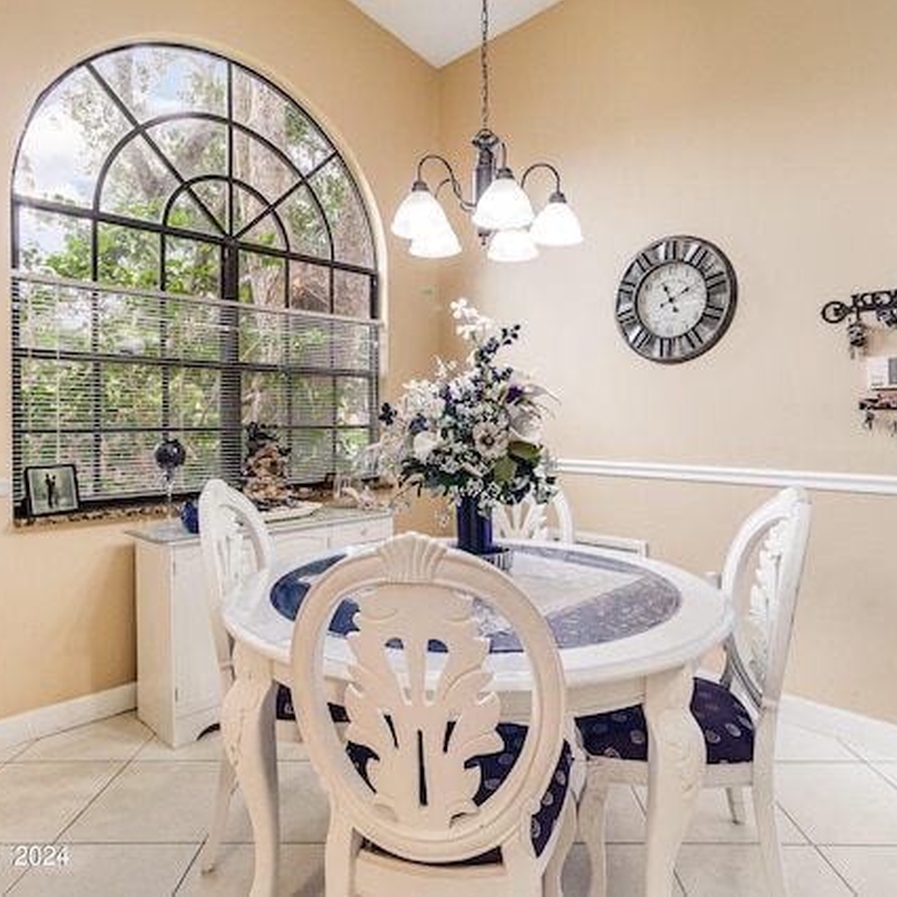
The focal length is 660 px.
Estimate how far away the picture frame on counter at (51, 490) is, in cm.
266.6
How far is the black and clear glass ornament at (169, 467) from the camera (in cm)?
288.3
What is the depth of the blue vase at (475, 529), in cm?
199.5
